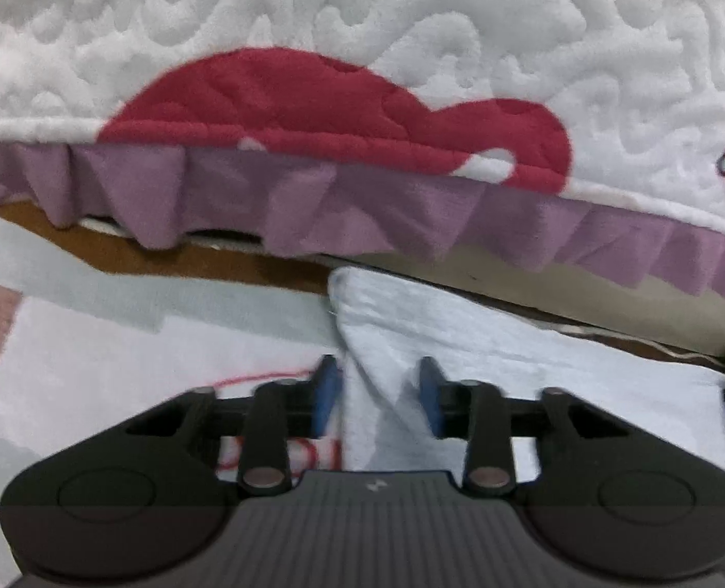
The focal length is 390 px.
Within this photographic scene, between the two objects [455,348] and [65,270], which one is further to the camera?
[455,348]

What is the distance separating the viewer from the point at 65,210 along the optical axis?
0.462 feet

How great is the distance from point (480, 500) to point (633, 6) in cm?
19.4

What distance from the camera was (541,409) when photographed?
90 mm

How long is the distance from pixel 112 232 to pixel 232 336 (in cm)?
7.8

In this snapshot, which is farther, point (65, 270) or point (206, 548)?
point (65, 270)

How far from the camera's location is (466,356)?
0.188 metres

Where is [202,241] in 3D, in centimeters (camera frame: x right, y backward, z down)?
(-7.5, -17.0, -2.4)

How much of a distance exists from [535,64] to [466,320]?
0.130 m

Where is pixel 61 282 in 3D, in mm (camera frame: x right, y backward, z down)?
(-127, -127, -5)

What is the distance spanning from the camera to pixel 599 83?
13.3 cm

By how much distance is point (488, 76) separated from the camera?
5.44 inches

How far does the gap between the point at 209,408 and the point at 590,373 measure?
0.767 feet

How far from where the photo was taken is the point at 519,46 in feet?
0.419

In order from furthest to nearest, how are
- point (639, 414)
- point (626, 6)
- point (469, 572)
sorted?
point (639, 414) → point (626, 6) → point (469, 572)

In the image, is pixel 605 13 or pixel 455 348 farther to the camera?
pixel 455 348

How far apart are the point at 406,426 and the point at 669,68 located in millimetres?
211

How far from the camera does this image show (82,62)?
11.9cm

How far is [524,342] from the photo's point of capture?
0.209m

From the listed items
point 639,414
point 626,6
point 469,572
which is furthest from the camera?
point 639,414

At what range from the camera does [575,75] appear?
0.435 ft

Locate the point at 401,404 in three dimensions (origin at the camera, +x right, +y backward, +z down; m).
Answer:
(0.016, -0.155, 0.045)
